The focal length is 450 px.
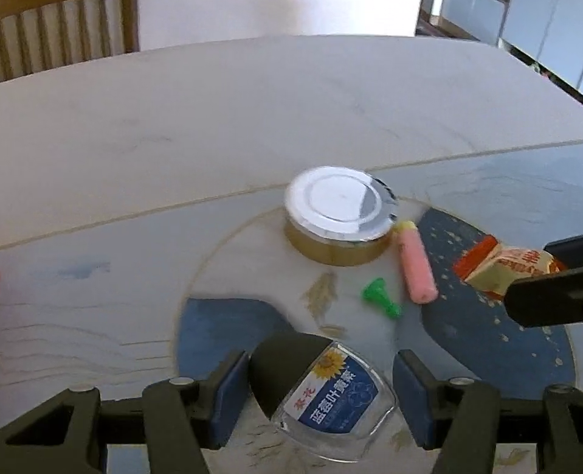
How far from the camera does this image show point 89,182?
1.113ft

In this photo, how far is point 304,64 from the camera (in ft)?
1.644

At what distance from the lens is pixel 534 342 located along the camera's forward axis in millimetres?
250

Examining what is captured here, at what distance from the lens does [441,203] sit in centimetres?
34.0

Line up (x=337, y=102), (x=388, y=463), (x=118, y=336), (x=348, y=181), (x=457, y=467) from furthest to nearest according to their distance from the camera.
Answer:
1. (x=337, y=102)
2. (x=348, y=181)
3. (x=118, y=336)
4. (x=388, y=463)
5. (x=457, y=467)

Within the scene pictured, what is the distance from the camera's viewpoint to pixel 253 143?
381 mm

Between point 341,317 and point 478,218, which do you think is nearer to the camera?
point 341,317

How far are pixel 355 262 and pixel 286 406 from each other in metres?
0.160

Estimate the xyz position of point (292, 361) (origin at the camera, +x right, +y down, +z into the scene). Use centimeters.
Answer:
(0.0, 4.2, 14.9)

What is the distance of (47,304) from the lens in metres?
0.256

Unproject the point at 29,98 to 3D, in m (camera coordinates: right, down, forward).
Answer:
(-0.299, -0.157, 0.437)

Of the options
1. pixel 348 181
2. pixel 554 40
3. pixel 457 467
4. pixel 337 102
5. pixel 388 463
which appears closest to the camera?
pixel 457 467

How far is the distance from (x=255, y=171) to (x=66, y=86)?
0.281m

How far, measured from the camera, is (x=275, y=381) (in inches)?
5.72

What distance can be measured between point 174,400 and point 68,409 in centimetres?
2.4

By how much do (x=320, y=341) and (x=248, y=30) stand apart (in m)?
1.187

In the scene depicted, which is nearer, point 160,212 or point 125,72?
point 160,212

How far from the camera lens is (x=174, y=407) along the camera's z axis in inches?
3.58

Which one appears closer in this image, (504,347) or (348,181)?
(504,347)

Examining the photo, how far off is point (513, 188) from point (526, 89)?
24.4 cm

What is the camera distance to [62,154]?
36.5cm

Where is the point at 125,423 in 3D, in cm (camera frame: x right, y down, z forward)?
(-3.7, 4.0, 8.9)

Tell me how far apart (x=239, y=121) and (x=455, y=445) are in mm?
372
